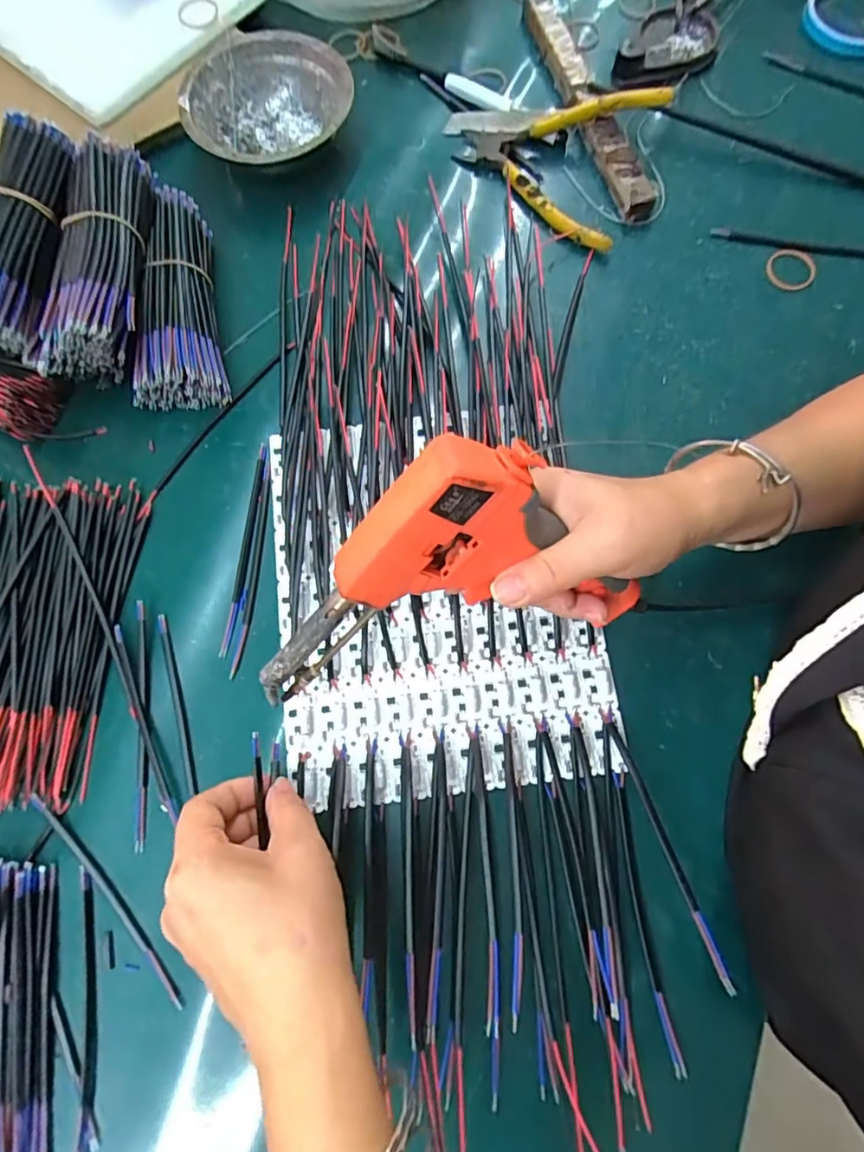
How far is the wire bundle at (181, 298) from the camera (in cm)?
39.0
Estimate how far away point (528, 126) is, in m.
0.416
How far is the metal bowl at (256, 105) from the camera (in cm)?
43.6
